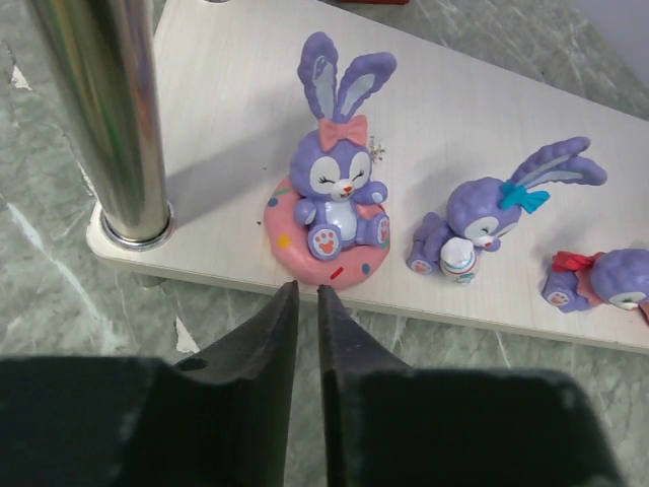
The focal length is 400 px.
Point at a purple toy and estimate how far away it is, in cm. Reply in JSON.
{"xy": [614, 278], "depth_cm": 19.7}
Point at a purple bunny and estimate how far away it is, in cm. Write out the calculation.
Position in the image: (330, 175)
Endpoints: (337, 254), (344, 72)
Size in pixels = sqrt((344 - 337)**2 + (254 - 72)**2) = 182 px
True size ~ 7.4 cm
Depth = focal length * true size / size in pixels = 400 * 7.4 / 182 = 16.3 cm
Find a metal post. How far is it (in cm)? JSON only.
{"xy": [97, 40], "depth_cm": 8.0}
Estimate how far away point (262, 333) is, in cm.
9.5
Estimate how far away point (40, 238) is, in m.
0.220
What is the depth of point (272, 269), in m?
0.187
